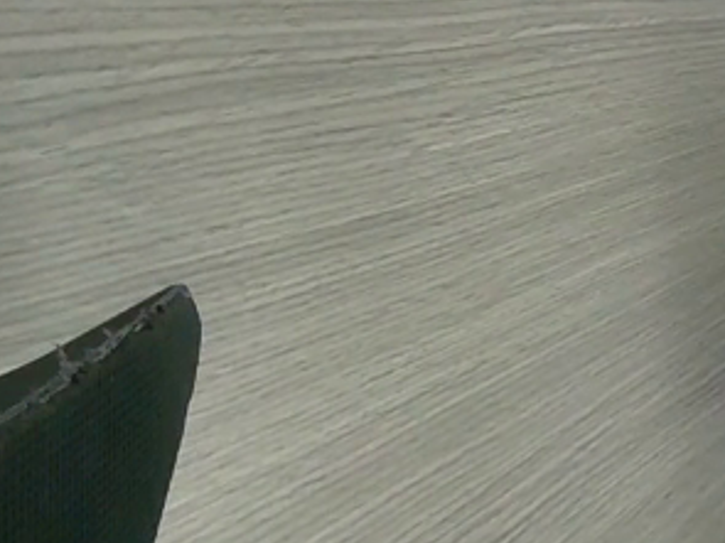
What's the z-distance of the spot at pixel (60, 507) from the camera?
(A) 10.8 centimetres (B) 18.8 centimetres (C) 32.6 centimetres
A
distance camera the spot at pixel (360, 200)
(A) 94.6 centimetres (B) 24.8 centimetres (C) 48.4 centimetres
B
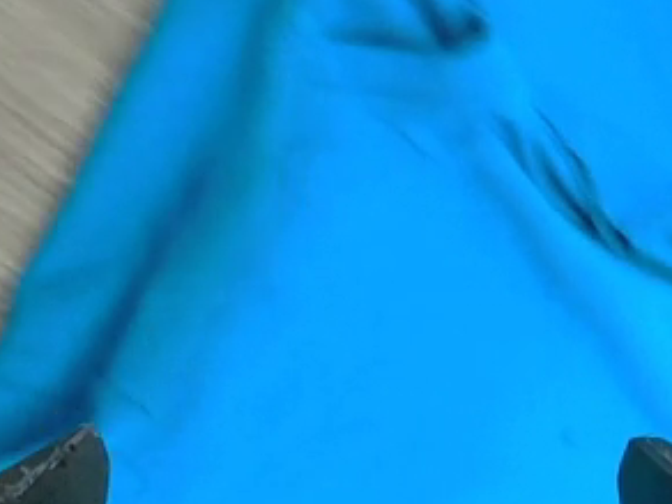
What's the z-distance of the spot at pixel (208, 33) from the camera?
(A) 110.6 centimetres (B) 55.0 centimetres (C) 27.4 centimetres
C
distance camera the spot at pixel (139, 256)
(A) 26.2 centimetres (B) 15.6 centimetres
A
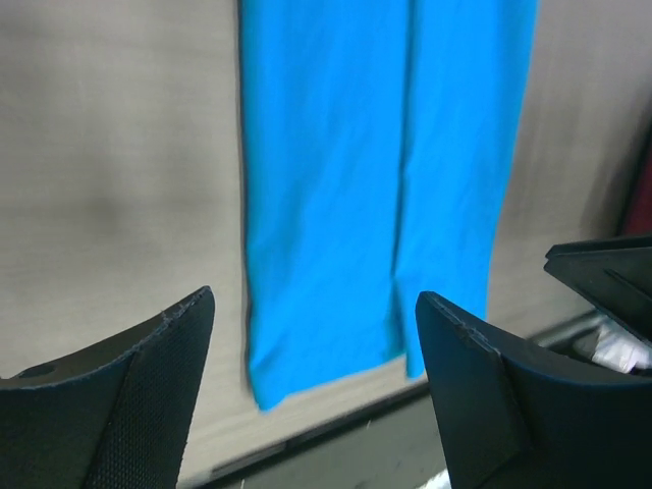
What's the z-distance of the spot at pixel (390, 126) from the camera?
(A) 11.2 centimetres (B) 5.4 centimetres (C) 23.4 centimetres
C
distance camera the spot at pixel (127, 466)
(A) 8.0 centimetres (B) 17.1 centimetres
A
